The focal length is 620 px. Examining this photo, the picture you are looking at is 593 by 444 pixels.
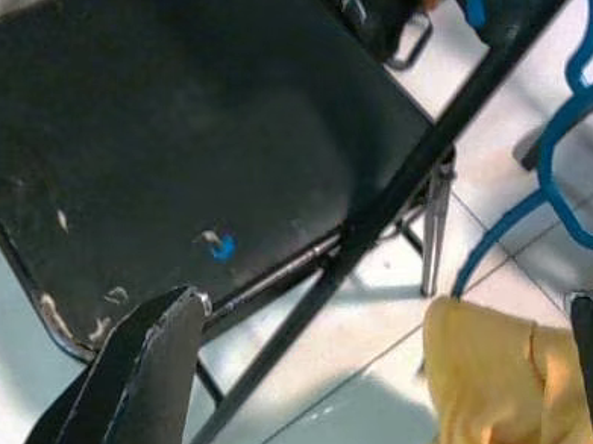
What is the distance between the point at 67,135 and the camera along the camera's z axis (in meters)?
0.55

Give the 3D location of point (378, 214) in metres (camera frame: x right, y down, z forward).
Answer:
(0.070, -0.006, 0.523)

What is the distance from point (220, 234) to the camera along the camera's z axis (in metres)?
0.53

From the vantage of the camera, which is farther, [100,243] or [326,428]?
[326,428]

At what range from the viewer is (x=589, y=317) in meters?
0.11

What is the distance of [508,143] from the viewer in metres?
1.05

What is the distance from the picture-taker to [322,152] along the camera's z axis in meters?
0.57

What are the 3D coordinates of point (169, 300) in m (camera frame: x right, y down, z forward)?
(-0.022, 0.014, 0.108)

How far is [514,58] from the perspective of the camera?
41.2cm

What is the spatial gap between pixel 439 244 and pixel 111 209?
421 mm

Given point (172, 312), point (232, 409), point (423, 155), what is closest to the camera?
point (172, 312)

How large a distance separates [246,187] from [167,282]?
0.11 m

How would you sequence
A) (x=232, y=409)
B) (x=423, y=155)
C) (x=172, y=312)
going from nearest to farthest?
(x=172, y=312) < (x=423, y=155) < (x=232, y=409)

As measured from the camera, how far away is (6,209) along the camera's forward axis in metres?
0.53

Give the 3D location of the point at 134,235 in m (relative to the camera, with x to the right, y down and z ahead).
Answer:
(-0.133, 0.012, 0.519)

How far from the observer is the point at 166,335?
9.5 centimetres

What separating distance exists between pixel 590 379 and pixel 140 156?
0.49 metres

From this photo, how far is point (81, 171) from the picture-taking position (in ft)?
1.77

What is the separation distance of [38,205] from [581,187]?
0.85 metres

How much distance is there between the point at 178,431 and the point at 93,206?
455mm

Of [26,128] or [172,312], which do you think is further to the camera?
[26,128]

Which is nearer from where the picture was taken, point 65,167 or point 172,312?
point 172,312

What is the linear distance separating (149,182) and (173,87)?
0.11m
